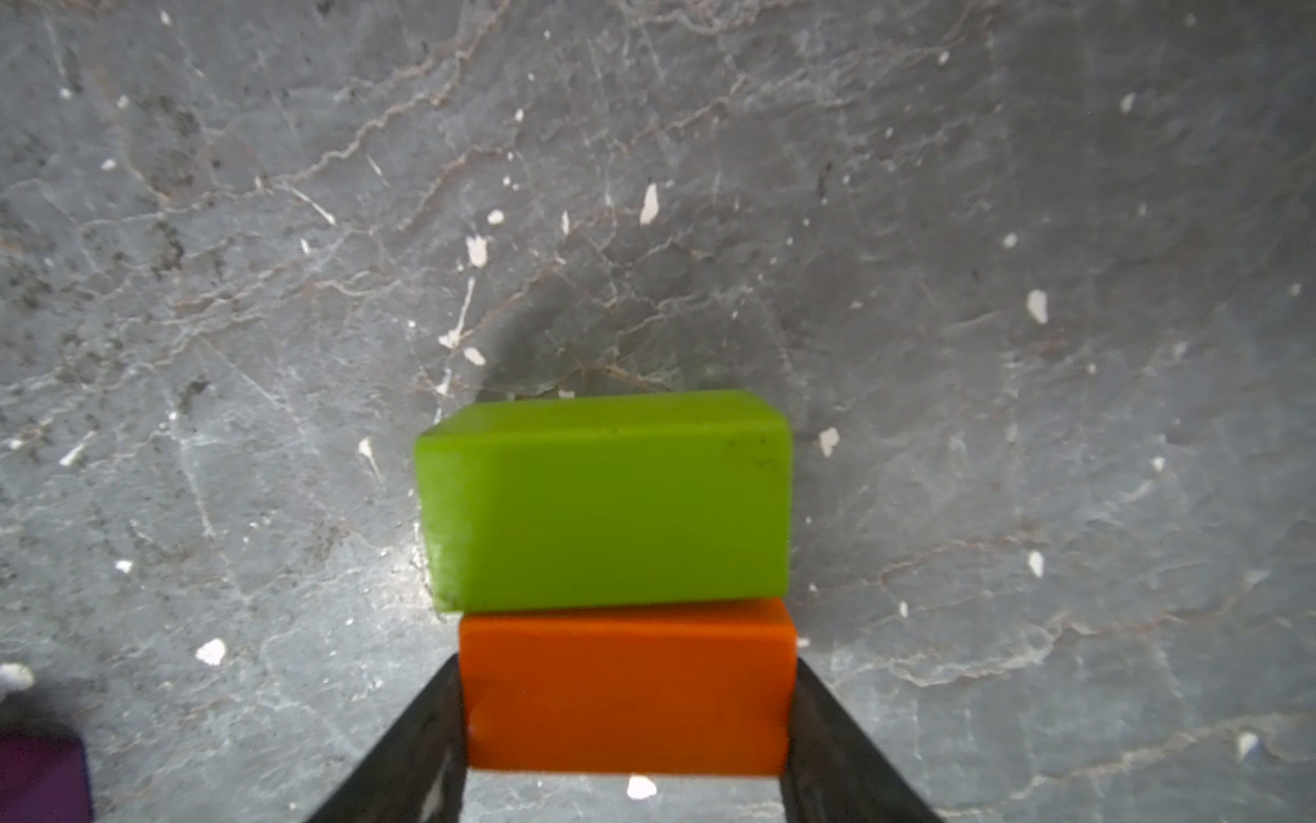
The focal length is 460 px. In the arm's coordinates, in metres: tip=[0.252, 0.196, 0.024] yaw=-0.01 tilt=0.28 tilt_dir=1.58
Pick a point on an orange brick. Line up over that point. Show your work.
Orange brick: at (655, 690)
Going straight down, the gripper lands at: (637, 675)
Gap right in the image ≈ 0.003 m
Gap up in the image ≈ 0.009 m (measured parallel to the ground, though from here the point appears below the landing spot)
Image right, in the arm's axes = (cos(yaw), sin(yaw)) = (cos(-0.01), sin(-0.01)) = (1.000, -0.010)
Image up, in the arm's axes = (-sin(yaw), cos(yaw)) = (0.010, 1.000)
Move = gap right * image right + gap up * image up = 0.003 * (1.000, -0.010) + 0.009 * (0.010, 1.000) = (0.003, 0.009) m
Goal = tip + move = (0.252, 0.196) + (0.003, 0.009) = (0.255, 0.205) m
Distance to move = sqrt(0.003^2 + 0.009^2) = 0.009 m
Lined up already (within 0.02 m)? 0.009 < 0.02, so yes
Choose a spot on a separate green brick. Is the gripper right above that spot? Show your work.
Separate green brick: at (591, 501)
Going straight down, the gripper lands at: (637, 675)
Gap right in the image ≈ -0.008 m
Gap up in the image ≈ 0.041 m
Image right, in the arm's axes = (cos(yaw), sin(yaw)) = (cos(-0.01), sin(-0.01)) = (1.000, -0.010)
Image up, in the arm's axes = (-sin(yaw), cos(yaw)) = (0.010, 1.000)
Move = gap right * image right + gap up * image up = -0.008 * (1.000, -0.010) + 0.041 * (0.010, 1.000) = (-0.008, 0.041) m
Goal = tip + move = (0.252, 0.196) + (-0.008, 0.041) = (0.244, 0.237) m
Distance to move = sqrt((-0.008)^2 + 0.041^2) = 0.042 m
Lined up (within 0.02 m)? 0.042 >= 0.02, so no
